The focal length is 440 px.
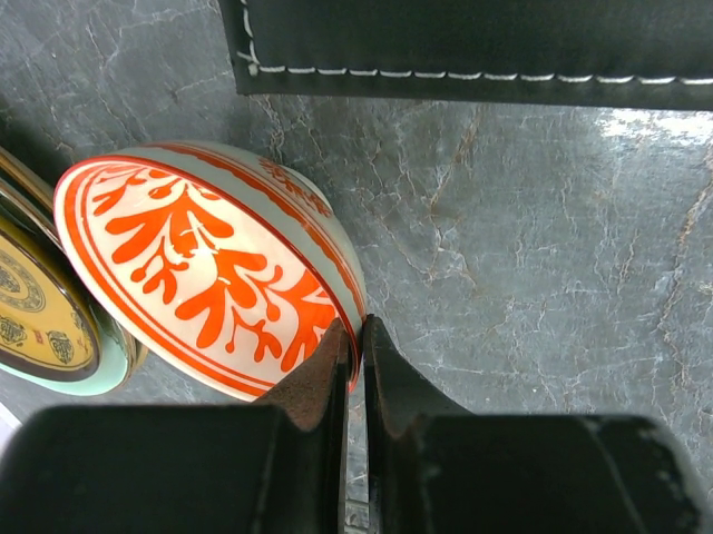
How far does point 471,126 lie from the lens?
0.146 metres

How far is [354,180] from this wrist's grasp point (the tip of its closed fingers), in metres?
0.058

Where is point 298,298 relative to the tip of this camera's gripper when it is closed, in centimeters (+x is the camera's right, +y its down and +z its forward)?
(-2.6, -0.6, 3.8)

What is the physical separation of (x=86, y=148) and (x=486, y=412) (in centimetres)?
24.2

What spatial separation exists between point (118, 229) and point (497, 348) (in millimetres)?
170

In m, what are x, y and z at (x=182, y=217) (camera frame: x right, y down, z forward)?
(-0.071, -0.020, 0.172)

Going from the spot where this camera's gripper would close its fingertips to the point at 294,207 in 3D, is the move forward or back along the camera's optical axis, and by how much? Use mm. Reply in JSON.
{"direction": "back", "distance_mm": 28}

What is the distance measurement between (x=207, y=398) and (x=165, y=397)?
4.5 cm

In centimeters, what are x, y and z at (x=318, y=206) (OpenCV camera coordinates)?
(-1.4, -1.9, 13.5)

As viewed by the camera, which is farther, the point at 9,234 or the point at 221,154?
the point at 9,234

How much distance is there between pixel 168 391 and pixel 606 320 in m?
0.305

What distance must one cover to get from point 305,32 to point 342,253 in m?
0.072

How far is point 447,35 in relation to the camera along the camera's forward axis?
0.201 feet

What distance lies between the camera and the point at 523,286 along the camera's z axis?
0.596ft

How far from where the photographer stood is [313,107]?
0.158 meters

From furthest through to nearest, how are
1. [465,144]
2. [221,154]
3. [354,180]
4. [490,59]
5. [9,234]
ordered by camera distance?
1. [9,234]
2. [354,180]
3. [465,144]
4. [221,154]
5. [490,59]

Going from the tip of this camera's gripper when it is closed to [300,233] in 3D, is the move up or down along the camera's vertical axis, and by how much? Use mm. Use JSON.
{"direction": "up", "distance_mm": 28}

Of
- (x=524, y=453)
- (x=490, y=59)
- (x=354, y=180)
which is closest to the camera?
(x=524, y=453)

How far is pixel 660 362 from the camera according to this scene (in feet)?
0.612

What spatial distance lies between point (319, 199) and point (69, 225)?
0.277 ft

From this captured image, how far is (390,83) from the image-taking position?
0.228ft

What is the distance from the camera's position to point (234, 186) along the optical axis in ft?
0.370

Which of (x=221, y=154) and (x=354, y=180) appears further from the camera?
(x=354, y=180)

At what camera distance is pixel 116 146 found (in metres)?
0.195

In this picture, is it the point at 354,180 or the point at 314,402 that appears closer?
the point at 314,402

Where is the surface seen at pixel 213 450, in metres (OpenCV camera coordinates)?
(-0.011, 0.014, 0.032)

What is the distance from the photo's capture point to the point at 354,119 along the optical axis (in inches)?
6.15
